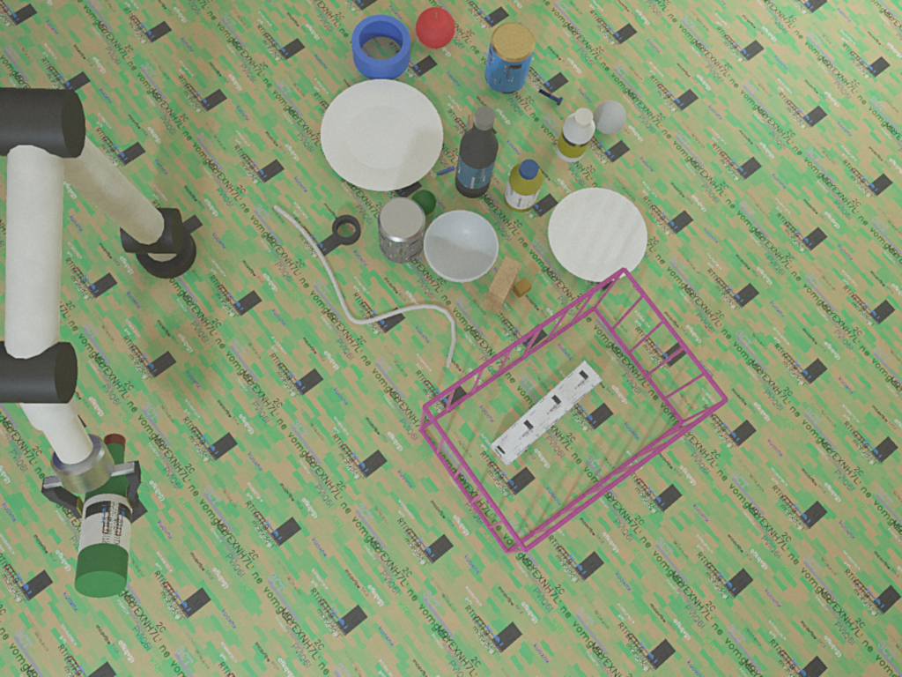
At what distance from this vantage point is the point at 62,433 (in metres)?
1.028

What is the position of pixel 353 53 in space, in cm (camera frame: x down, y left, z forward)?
(-49.0, 16.7, 152.1)

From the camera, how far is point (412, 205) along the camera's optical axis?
1.376 metres

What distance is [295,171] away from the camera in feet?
4.912

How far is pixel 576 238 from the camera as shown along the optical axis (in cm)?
149.2

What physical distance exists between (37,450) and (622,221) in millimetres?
1007

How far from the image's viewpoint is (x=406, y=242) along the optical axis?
1.371 metres

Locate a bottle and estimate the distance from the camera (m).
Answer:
(476, 155), 1.358 m

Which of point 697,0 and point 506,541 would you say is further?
point 697,0

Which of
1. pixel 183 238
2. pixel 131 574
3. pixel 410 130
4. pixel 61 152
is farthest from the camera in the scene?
pixel 410 130

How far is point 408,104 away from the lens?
1.530 metres

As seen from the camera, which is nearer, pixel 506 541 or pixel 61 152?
pixel 61 152

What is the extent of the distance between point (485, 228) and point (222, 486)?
58.5 cm

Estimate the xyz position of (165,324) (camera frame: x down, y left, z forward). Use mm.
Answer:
(-22, 459, 1419)

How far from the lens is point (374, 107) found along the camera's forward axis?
5.022 ft

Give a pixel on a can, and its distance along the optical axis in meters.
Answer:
(509, 57), 1.450 meters

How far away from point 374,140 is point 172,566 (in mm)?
763

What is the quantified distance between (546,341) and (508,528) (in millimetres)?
372

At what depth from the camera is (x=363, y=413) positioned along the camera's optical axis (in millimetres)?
1401
